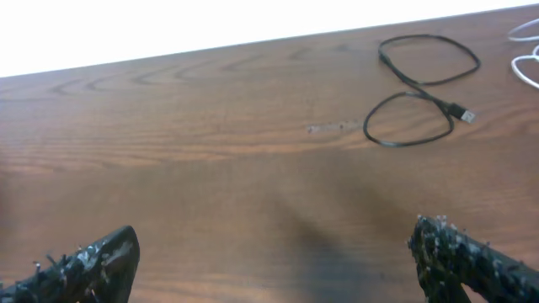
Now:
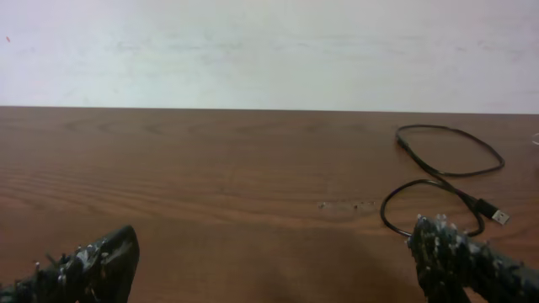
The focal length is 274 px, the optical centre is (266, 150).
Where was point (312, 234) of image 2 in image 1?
[304, 155]
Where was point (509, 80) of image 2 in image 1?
out of view
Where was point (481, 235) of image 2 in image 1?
[450, 134]
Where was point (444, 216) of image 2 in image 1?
[419, 123]
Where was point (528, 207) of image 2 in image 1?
[495, 103]
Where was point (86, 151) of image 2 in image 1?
[82, 112]
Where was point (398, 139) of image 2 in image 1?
[380, 54]
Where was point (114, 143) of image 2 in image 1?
[107, 101]
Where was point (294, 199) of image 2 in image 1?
[285, 127]
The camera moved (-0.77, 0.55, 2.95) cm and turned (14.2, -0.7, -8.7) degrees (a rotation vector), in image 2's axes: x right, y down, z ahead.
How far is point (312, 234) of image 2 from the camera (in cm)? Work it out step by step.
Same point in image 1: (304, 155)
Lens distortion: small
Without the rotation = (304, 155) rotated by (-14.2, 0.7, 8.7) degrees = (302, 231)
Shift in x = 302 - 312 = -10 px
Pixels from centre = 302 - 266 = 36 px
Depth = (focal length · move right - pixels from centre · move ahead) / shift = (274 · (-0.77) - 36 · 2.95) / (-10) = (-210.98 - 106.2) / (-10) = -317.18 / (-10) = 31.7 cm
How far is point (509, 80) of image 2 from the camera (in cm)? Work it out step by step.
Same point in image 1: out of view, so can't triangulate
Depth by eye ≈ 53.4 cm
